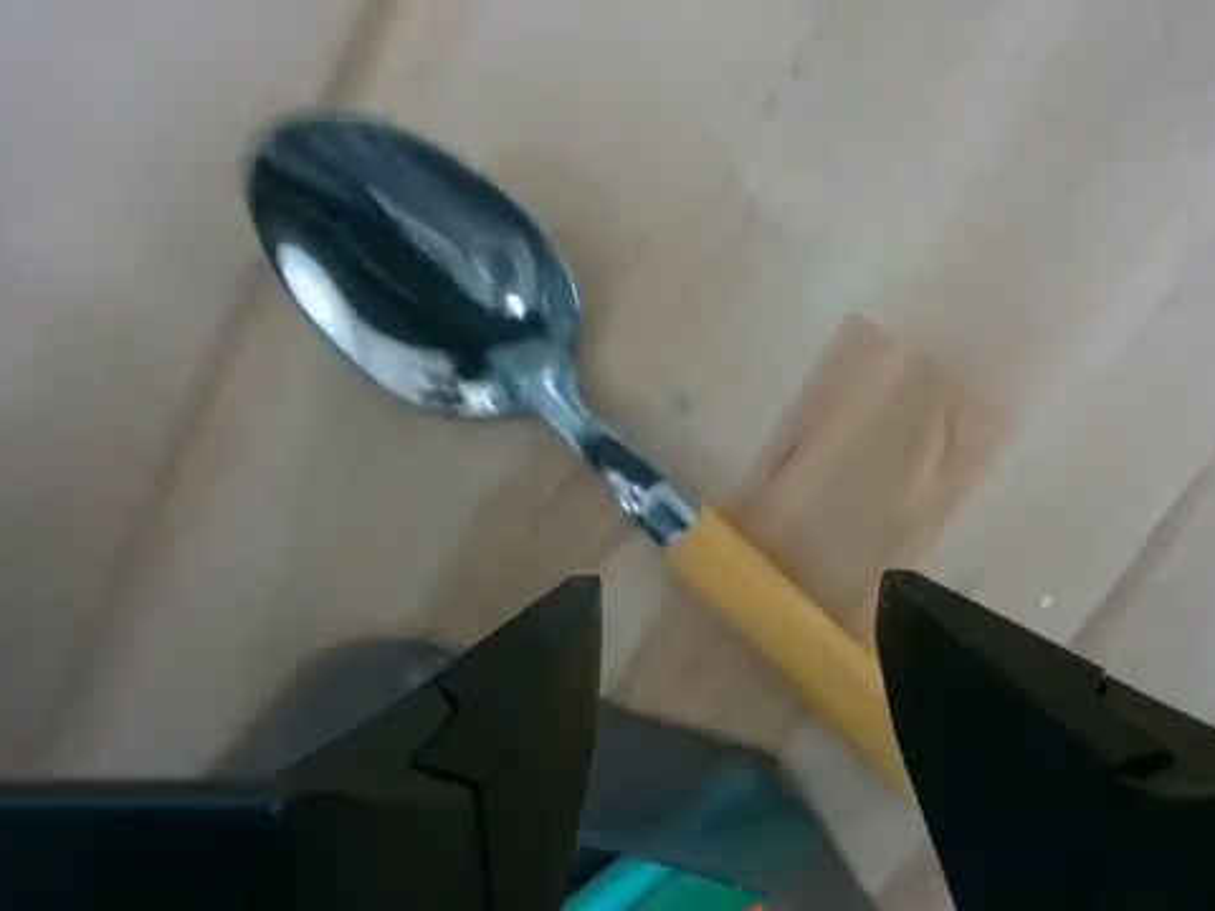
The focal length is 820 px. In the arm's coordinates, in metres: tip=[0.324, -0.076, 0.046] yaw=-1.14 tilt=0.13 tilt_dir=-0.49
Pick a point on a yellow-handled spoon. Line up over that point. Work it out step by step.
Yellow-handled spoon: pixel (773, 611)
Where the gripper would land: (688, 479)
Offset right in the picture ≈ 0.017 m
Offset up in the picture ≈ -0.026 m
Picture right, in the arm's axes = (cos(yaw), sin(yaw)) = (cos(-1.14), sin(-1.14)) = (0.418, -0.909)
Picture up, in the arm's axes = (-sin(yaw), cos(yaw)) = (0.909, 0.418)
Move = offset right * picture right + offset up * picture up = 0.017 * (0.418, -0.909) + (-0.026) * (0.909, 0.418) = (-0.017, -0.026) m
Target = tip + move = (0.324, -0.076) + (-0.017, -0.026) = (0.307, -0.102) m
Length of the move = sqrt((-0.017)^2 + (-0.026)^2) = 0.031 m
Already lined up (within 0.02 m)? 0.031 >= 0.02, so no
